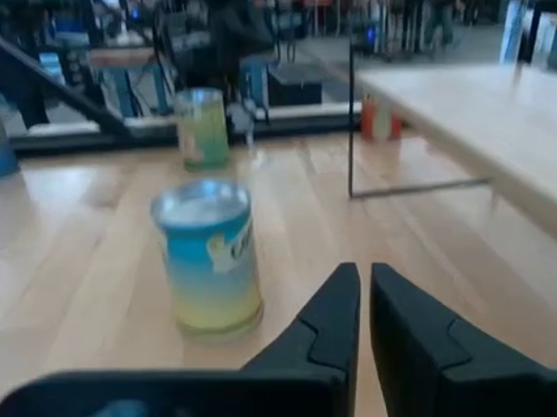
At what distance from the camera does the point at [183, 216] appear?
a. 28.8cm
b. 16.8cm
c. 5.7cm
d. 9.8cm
a.
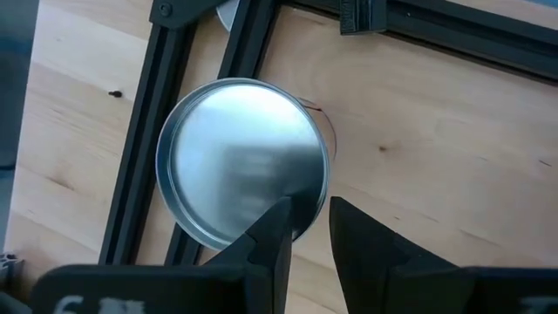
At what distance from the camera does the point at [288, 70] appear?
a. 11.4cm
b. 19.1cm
b.
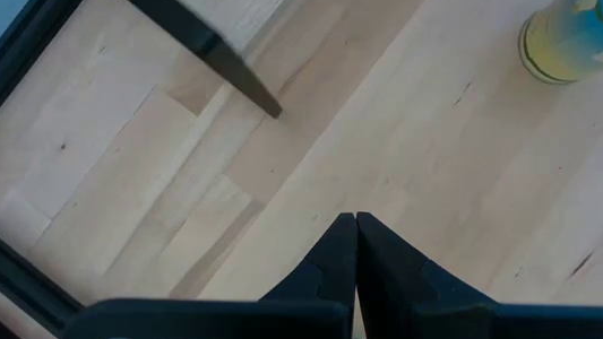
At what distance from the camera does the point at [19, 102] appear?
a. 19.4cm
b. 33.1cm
b.
